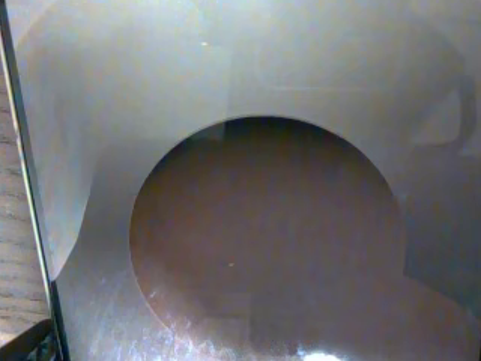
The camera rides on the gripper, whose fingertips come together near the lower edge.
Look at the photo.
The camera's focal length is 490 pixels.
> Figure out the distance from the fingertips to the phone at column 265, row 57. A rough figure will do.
6 cm
